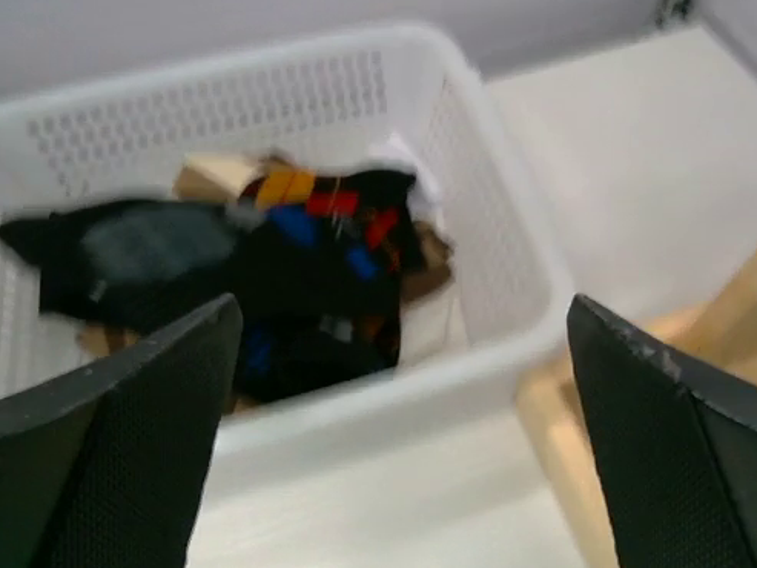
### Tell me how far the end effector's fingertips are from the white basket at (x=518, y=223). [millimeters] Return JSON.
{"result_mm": 205}

